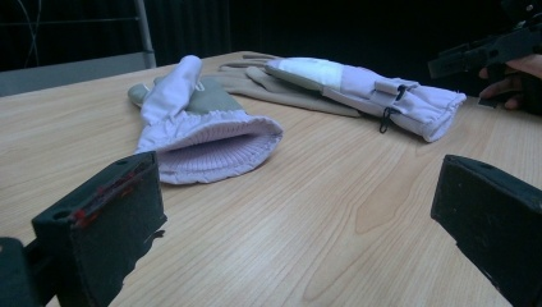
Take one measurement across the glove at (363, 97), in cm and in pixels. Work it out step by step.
Physical size ~ 22.7 cm
Endpoints: (268, 73), (452, 120)
Size in pixels = sqrt((452 - 268)**2 + (120 - 73)**2) = 190 px
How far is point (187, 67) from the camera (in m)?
0.312
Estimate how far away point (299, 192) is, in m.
0.212
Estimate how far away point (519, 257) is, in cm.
6.2
